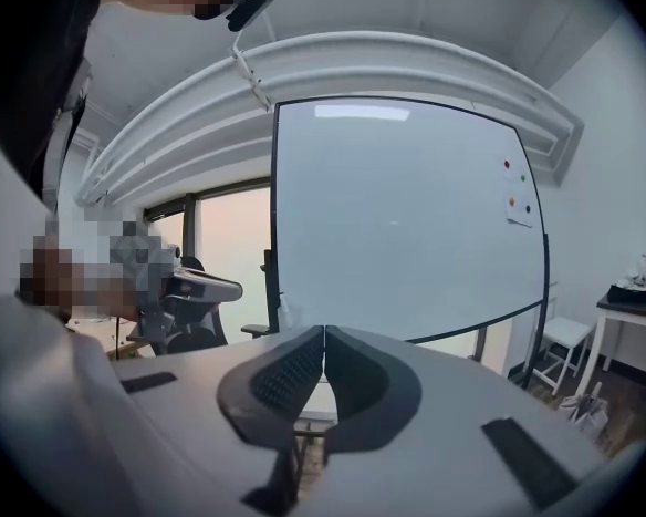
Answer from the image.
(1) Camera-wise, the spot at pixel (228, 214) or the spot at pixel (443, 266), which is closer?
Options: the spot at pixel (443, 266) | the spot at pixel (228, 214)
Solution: the spot at pixel (443, 266)
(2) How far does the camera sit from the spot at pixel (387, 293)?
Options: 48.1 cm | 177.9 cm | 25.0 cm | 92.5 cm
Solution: 48.1 cm
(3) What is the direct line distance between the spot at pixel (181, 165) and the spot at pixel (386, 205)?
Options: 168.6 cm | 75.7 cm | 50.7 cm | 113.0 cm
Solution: 168.6 cm
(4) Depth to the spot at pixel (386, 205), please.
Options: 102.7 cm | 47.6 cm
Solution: 47.6 cm
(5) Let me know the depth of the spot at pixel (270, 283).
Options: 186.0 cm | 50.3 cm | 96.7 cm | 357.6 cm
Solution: 50.3 cm
